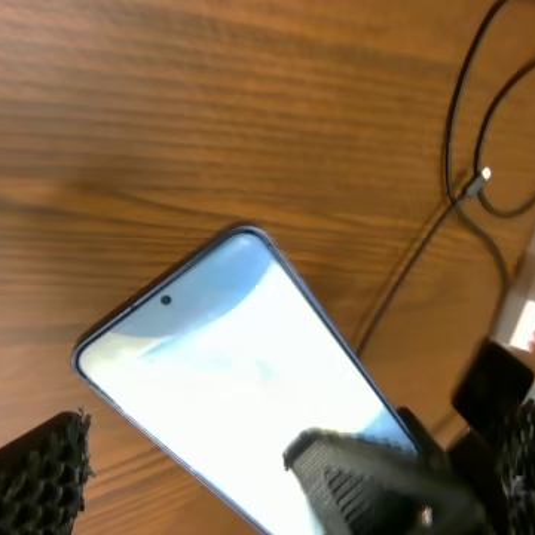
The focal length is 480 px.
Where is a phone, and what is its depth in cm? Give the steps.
Pixel: (222, 363)
Endpoints: (176, 458), (332, 326)
Apparent span = sqrt((332 - 176)^2 + (458 - 326)^2) = 204 px
Actual span ≈ 7.2 cm
Distance from the camera = focal length * actual span / apparent span = 480 * 7.2 / 204 = 16.9 cm
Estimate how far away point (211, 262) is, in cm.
14.7
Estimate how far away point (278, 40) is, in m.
0.257
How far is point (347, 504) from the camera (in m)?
0.193
